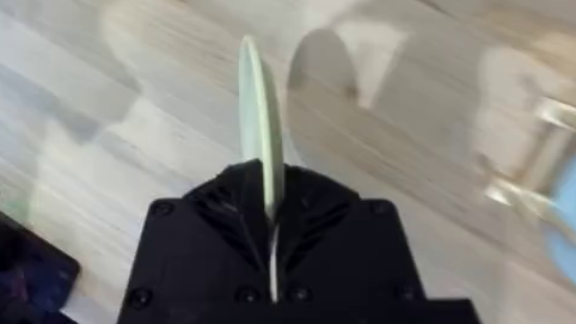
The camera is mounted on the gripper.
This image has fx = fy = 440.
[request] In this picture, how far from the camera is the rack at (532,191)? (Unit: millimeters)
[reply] Maybe 339mm.
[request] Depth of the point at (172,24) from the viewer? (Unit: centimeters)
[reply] 36.2cm, roughly.
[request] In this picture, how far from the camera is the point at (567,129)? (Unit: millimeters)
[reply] I'd say 321mm.
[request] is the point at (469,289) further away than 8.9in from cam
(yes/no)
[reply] Yes.
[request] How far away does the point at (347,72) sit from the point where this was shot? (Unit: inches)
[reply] Maybe 13.7in.
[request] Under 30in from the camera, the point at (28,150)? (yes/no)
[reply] Yes.
